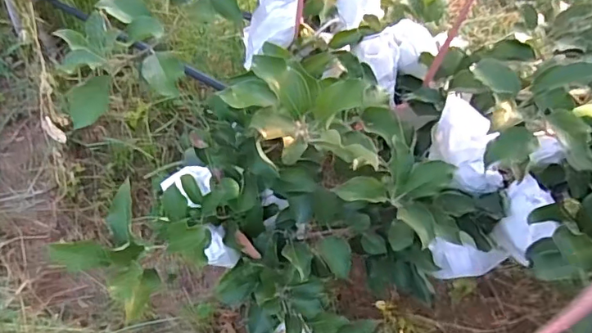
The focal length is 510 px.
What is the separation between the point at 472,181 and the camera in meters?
0.734

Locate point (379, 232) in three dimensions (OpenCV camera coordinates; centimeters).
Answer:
(12.2, 9.8, 80.7)

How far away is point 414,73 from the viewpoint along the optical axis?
877 mm

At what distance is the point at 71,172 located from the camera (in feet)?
4.147

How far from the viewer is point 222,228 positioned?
805mm

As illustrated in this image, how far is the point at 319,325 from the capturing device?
0.727m

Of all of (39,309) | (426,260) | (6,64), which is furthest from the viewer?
(6,64)

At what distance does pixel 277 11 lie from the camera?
743 mm

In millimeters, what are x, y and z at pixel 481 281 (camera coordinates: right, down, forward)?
(389, 243, 1183)

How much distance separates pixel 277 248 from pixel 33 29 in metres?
0.798

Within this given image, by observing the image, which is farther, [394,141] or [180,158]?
[180,158]

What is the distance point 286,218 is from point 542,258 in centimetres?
33.4

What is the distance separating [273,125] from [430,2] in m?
0.579

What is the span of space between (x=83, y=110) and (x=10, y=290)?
0.788 metres

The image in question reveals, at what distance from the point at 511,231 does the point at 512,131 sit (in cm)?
14.7

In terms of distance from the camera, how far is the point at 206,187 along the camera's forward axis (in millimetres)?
806

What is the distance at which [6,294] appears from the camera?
1223 millimetres

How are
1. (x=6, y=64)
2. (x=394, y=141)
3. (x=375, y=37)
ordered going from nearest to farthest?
(x=394, y=141), (x=375, y=37), (x=6, y=64)

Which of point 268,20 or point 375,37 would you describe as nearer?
point 268,20

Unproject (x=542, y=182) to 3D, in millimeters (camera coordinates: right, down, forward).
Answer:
(305, 17, 698)

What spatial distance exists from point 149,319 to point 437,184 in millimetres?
808

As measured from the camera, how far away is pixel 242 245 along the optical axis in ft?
2.532

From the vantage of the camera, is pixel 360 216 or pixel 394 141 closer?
pixel 394 141
